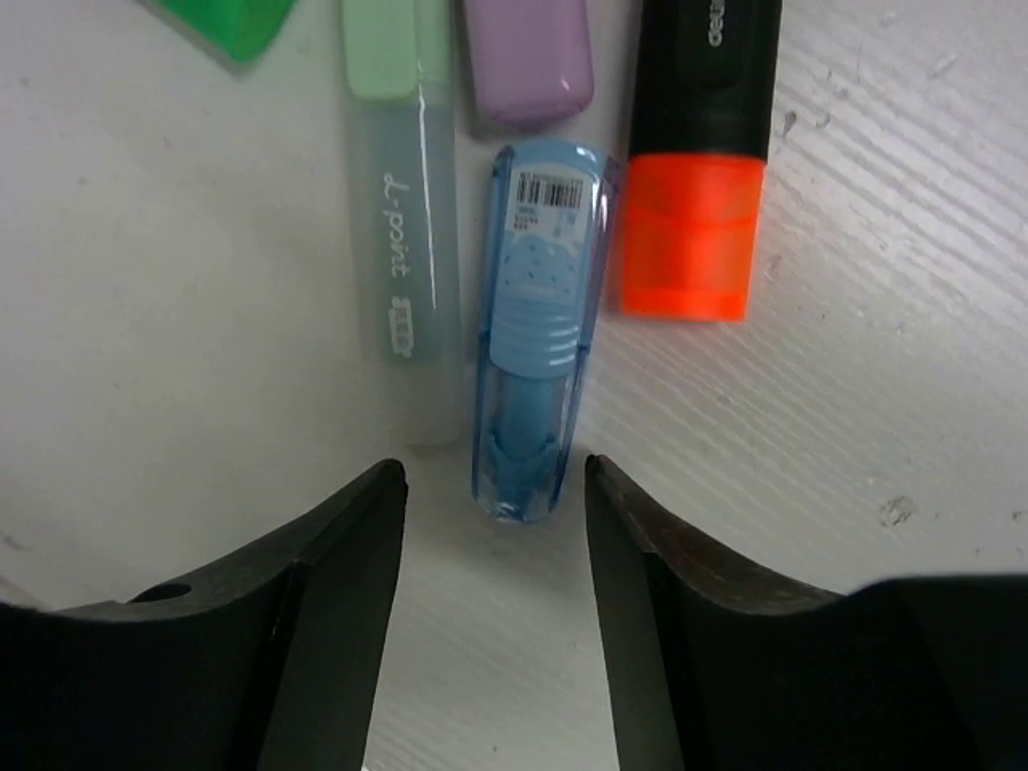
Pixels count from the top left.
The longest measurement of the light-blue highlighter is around 83 millimeters.
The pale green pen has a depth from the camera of 136 millimeters.
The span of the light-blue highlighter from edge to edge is 25 millimeters.
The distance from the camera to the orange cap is 125 millimeters.
